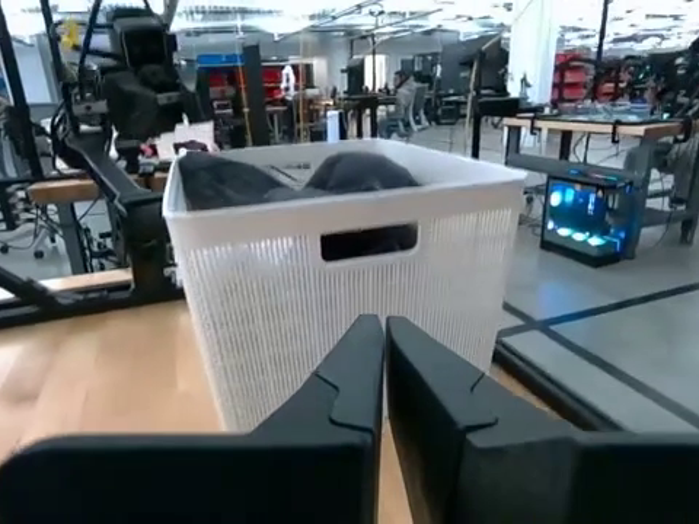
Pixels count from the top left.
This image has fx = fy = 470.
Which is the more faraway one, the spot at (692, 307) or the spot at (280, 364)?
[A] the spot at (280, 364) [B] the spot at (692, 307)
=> [B]
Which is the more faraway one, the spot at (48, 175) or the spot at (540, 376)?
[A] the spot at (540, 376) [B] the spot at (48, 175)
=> [B]
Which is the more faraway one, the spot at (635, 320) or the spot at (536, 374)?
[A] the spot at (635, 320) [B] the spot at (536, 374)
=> [A]
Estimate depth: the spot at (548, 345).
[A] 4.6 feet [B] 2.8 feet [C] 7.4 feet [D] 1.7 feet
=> [C]
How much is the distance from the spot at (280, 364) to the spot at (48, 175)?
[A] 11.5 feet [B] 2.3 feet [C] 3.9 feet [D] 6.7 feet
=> [D]
